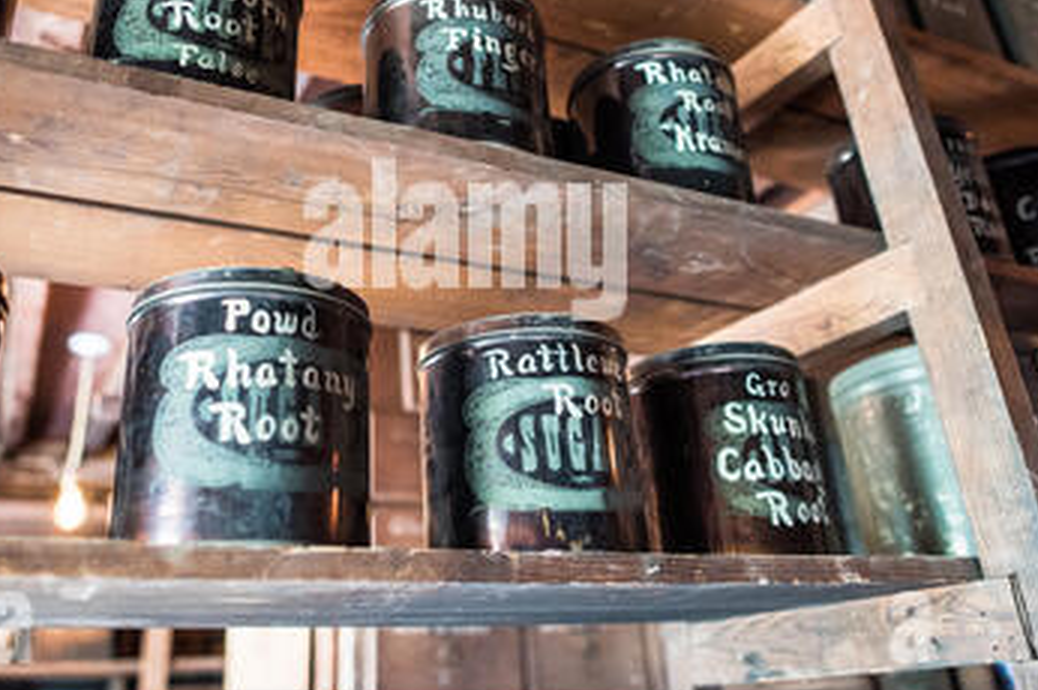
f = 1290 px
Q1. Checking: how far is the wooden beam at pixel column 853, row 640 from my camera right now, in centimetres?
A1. The depth is 118.4 centimetres.

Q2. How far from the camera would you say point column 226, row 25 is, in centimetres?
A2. I'd say 99.5 centimetres.

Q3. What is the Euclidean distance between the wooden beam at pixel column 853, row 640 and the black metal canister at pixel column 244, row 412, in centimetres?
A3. That's roughly 65.3 centimetres.

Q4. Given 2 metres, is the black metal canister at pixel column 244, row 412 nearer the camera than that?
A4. yes

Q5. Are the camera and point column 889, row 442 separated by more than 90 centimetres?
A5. yes

